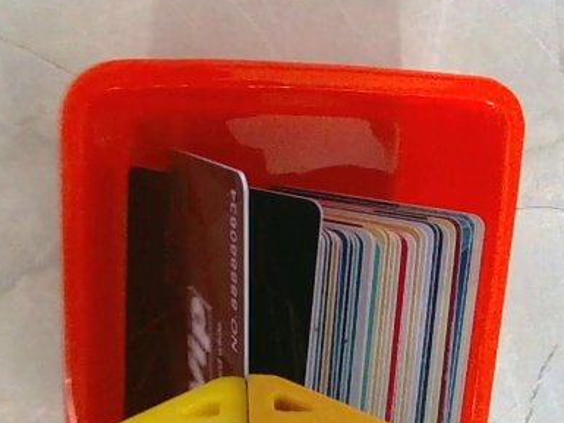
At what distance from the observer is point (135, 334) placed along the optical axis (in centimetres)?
13.8

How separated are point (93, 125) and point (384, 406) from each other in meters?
0.09

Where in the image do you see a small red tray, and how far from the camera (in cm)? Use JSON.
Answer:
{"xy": [289, 82], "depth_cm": 14.8}

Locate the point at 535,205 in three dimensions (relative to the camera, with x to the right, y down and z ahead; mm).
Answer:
(75, -2, 176)

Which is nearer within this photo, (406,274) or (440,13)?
(406,274)

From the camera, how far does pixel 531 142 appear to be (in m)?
0.17

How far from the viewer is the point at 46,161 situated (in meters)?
0.14

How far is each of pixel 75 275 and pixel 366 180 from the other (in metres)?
0.08

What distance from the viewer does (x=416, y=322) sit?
12.7 centimetres

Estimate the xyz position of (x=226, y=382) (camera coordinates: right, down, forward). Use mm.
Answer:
(-9, 26, 88)

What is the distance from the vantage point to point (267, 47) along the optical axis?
0.15 m

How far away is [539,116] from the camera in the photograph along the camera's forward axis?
17.0 cm

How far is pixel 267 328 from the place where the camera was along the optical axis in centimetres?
11.7

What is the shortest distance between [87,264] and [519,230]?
125mm

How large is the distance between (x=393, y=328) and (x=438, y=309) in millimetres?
12

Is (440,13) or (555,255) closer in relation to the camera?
(440,13)

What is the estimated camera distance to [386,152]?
0.513 ft

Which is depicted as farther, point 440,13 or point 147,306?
point 440,13
